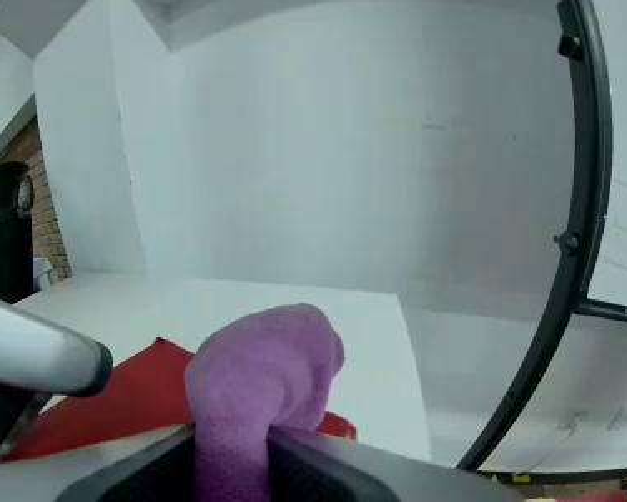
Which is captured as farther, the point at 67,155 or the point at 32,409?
the point at 67,155

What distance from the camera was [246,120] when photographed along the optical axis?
1.798ft

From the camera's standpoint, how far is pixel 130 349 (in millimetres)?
228

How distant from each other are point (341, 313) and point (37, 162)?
1.39 m

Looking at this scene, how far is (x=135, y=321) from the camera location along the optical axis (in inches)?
11.39

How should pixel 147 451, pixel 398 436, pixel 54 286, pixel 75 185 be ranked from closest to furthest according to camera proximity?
pixel 147 451 < pixel 398 436 < pixel 54 286 < pixel 75 185

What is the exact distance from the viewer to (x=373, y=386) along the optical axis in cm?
21.5

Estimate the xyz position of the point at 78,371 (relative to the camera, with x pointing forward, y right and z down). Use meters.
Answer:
(0.057, -0.082, 0.042)

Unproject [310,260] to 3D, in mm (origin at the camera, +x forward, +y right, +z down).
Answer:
(611, -7, 21)

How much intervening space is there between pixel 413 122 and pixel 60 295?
832 mm

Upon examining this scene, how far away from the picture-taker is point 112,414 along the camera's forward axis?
9.8 cm

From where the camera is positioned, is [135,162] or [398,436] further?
[135,162]

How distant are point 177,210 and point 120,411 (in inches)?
21.77

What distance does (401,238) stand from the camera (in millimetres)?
560

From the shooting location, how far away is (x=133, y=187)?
17.22 inches

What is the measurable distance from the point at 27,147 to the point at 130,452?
4.960 ft

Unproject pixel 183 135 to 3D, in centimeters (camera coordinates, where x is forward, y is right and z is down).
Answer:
(57.8, -31.3, -31.3)

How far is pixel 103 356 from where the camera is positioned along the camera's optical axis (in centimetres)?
6.9

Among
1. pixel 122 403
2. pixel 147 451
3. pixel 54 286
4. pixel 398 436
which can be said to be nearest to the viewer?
pixel 147 451

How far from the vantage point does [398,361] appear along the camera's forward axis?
0.818ft

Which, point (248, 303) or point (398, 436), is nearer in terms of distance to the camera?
point (398, 436)

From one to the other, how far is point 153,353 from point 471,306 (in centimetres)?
63.7

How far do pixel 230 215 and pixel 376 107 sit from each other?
0.41 meters
